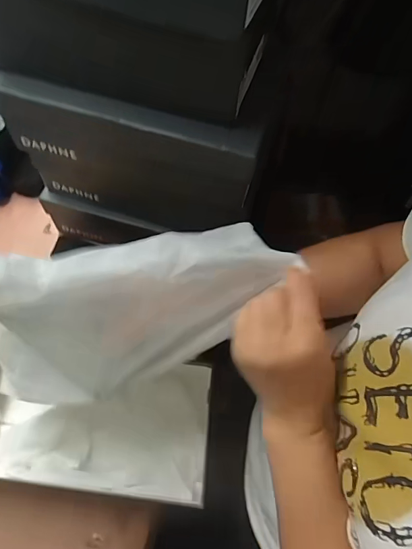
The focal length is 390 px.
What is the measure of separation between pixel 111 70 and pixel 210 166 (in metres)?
0.129

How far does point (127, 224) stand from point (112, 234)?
0.132 ft

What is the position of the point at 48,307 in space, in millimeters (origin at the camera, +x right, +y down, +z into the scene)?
(-144, 30, 342)

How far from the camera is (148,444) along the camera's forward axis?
0.491 m

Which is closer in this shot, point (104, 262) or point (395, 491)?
point (395, 491)

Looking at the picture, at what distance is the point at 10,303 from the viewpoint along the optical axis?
331 mm

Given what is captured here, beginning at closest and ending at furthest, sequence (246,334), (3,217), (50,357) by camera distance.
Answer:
1. (246,334)
2. (50,357)
3. (3,217)

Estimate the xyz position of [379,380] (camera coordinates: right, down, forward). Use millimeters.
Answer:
(123, 76, 286)

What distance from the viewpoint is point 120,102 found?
0.387 m

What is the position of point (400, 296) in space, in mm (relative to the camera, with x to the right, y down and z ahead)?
(145, 17, 303)

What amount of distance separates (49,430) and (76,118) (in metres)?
0.371

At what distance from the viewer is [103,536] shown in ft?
1.501

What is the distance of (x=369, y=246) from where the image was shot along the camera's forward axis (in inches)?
16.14

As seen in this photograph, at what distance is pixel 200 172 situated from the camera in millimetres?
418

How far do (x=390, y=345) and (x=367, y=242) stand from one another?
6.34 inches

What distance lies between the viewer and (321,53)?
961mm

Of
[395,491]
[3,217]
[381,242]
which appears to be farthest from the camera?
[3,217]

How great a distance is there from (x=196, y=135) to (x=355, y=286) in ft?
0.731

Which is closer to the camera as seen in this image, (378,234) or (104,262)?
(104,262)

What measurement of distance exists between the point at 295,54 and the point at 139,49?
2.498ft

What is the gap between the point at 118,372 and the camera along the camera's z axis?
0.373m

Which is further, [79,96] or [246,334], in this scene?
[79,96]

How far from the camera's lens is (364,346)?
0.306m
